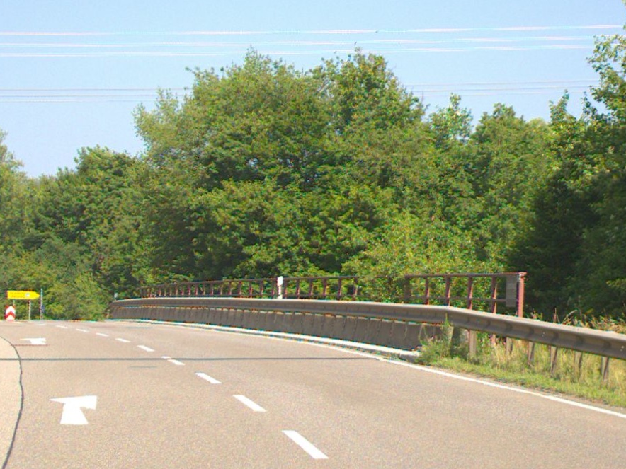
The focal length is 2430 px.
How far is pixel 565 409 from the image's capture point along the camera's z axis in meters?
24.4

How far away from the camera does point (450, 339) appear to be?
3676cm

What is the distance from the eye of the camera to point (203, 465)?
17280mm

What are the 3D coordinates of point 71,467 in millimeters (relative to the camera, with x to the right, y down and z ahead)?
(-1704, 1632, 17085)

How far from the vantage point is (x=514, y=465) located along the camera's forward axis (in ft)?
57.6

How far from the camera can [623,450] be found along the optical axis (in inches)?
750

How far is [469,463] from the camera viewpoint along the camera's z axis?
17841 millimetres

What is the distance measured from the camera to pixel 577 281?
44.6 meters

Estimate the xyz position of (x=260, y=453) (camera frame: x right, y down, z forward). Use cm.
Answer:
(-40, 166, 1843)

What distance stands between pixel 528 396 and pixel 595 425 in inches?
185

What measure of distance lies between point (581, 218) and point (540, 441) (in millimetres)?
24541

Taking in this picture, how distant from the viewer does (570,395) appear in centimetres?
2705

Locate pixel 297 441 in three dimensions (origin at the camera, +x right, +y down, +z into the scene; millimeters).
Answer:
(-121, 1666, 19616)

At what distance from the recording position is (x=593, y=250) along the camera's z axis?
4399 cm
